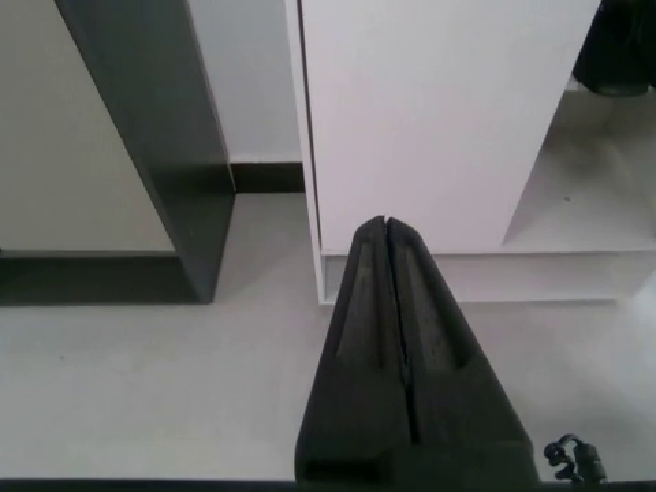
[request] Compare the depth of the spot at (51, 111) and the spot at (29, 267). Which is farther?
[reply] spot at (29, 267)
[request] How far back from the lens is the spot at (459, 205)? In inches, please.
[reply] 19.6
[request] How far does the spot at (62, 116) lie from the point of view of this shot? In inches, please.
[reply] 16.7
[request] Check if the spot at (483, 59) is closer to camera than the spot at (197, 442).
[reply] Yes.
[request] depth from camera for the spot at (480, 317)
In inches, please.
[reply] 25.4
